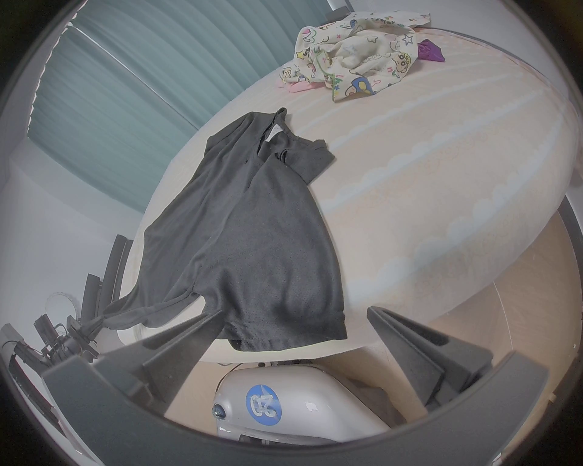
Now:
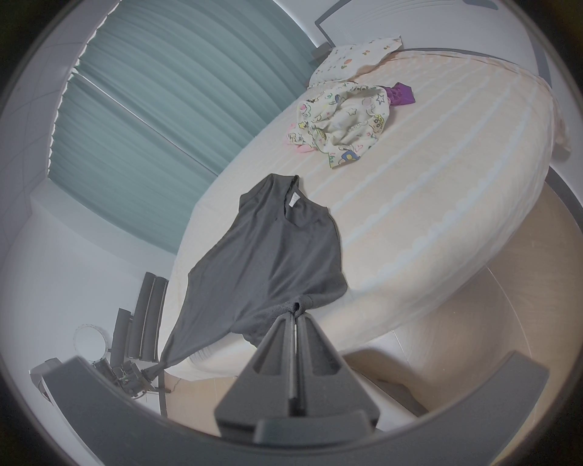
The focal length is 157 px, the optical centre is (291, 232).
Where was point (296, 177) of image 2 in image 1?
[282, 110]
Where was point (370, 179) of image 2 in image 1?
[393, 113]
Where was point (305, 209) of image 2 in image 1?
[287, 146]
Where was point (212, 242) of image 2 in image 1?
[173, 197]
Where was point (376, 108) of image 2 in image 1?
[401, 47]
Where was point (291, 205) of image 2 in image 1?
[268, 140]
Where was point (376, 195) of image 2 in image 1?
[404, 131]
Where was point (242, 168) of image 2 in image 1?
[224, 117]
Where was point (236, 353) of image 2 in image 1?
hidden
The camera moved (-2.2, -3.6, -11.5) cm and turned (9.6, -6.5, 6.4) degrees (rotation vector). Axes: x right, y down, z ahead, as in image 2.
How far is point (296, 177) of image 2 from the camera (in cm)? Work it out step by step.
Match in image 1: (282, 110)
Lens distortion: too large to triangulate
Depth by eye ≈ 39.8 cm
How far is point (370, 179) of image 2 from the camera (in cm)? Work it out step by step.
Match in image 1: (393, 113)
Lens distortion: too large to triangulate
Depth by eye ≈ 26.8 cm
